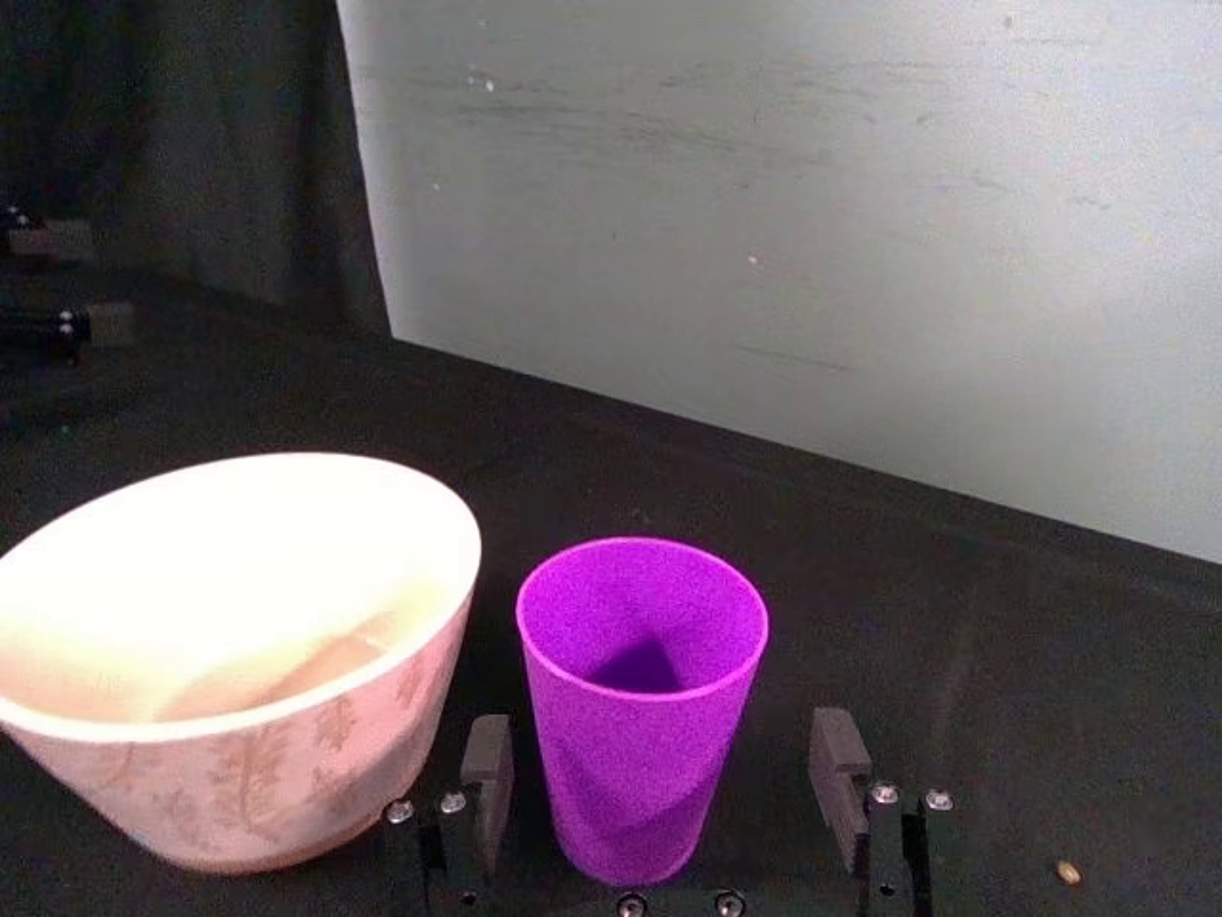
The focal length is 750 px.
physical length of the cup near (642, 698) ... 9.5 cm
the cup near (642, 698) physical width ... 5.4 cm
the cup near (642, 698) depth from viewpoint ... 16.3 cm
